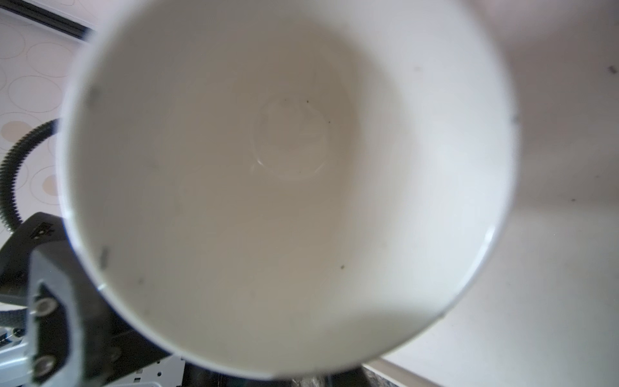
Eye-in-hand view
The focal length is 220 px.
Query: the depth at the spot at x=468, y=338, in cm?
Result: 14.4 cm
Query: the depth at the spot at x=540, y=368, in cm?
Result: 11.4 cm
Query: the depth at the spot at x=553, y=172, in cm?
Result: 12.4 cm
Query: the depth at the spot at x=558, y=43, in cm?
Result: 13.4 cm
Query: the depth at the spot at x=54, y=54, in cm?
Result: 63.5 cm
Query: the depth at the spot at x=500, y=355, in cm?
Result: 12.9 cm
